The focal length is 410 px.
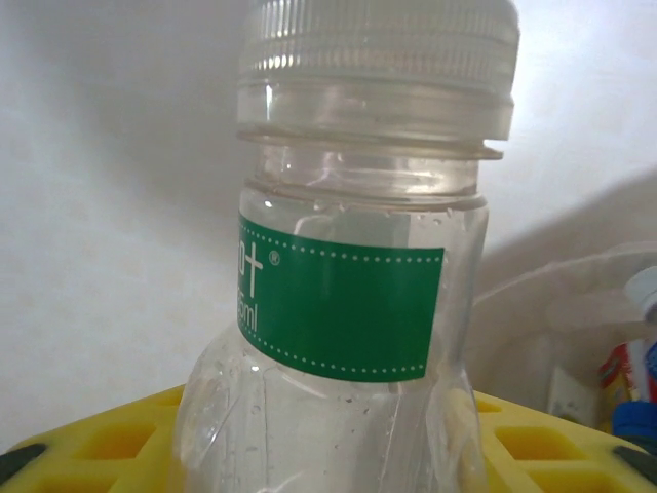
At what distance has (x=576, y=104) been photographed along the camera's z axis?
27.1cm

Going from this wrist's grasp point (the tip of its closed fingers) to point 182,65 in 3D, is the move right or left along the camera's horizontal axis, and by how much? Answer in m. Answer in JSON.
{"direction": "left", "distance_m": 0.112}

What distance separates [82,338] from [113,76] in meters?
0.310

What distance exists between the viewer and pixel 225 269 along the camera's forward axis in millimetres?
385

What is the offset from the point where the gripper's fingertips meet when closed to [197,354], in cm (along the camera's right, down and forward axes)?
(-14.5, 8.0, 35.2)

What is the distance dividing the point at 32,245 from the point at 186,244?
182 mm

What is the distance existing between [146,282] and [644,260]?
1.366 ft

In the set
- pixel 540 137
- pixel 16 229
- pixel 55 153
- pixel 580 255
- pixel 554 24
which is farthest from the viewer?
pixel 16 229

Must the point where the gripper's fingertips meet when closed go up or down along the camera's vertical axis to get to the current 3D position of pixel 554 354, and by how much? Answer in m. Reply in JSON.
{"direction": "down", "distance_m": 0.037}

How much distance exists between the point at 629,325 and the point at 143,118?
398 mm

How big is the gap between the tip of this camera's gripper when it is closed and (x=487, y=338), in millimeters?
245

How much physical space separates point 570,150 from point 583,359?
147 mm

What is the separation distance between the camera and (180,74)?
309mm

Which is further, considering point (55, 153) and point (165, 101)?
point (55, 153)

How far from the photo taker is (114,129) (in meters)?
0.340

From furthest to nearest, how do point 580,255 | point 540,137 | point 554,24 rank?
point 580,255, point 540,137, point 554,24

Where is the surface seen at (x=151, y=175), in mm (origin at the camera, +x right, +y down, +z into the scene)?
(-155, -66, 353)

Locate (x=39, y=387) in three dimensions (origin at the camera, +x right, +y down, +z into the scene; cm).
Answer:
(-38.9, 18.6, 54.0)

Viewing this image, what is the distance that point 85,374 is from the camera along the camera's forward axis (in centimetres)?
50.4

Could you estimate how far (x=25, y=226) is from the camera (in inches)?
16.13

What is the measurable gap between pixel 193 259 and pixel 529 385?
0.993 ft

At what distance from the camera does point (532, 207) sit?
0.306 m

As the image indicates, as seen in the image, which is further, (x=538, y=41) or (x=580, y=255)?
(x=580, y=255)

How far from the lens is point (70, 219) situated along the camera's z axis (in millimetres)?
393

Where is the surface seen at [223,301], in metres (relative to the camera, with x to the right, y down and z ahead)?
(-0.105, 0.051, 0.403)

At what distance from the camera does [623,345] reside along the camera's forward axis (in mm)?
257

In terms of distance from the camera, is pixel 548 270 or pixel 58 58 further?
pixel 58 58
